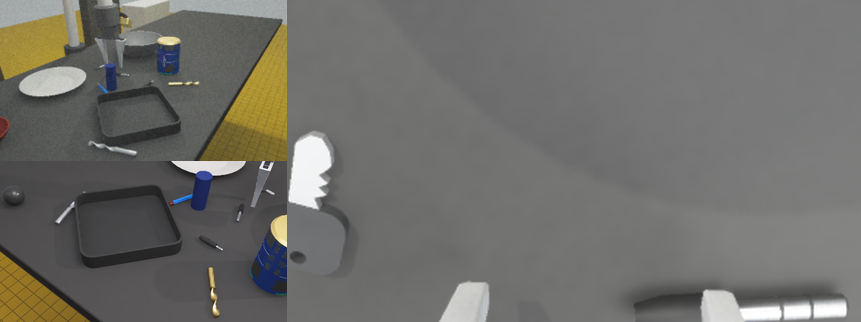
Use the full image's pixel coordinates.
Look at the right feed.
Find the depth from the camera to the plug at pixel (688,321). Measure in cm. ~16.2 centimeters
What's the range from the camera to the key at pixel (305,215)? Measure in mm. ~155 millimeters
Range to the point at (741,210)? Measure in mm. ~157 millimeters
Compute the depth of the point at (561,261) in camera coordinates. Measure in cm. ~16.6 centimeters
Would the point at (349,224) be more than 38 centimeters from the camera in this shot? no
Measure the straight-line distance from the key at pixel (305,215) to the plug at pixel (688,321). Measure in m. ~0.096 meters
